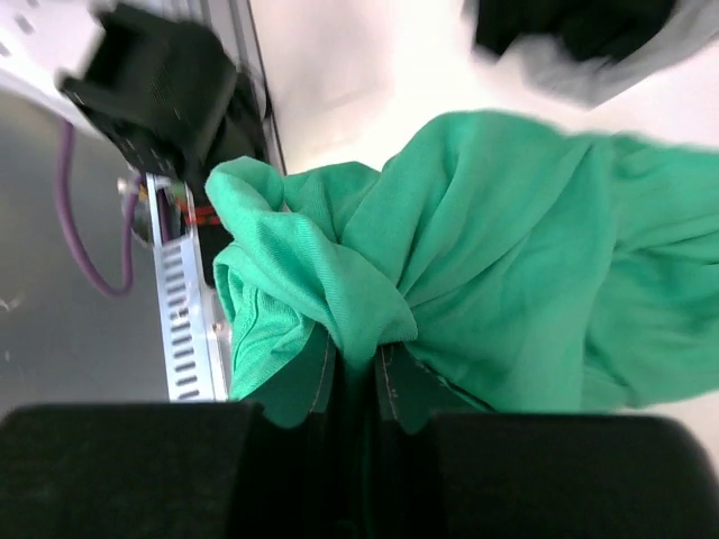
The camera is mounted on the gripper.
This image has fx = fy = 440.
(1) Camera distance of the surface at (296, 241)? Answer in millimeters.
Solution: 119 millimeters
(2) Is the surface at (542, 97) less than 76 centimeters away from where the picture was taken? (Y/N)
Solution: Y
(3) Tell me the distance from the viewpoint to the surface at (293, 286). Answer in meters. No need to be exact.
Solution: 0.12 meters
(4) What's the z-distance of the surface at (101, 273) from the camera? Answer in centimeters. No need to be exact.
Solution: 38 centimeters
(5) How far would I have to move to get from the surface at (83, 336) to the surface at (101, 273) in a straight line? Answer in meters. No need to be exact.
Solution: 0.06 meters
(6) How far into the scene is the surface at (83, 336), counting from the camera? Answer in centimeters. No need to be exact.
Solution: 37 centimeters
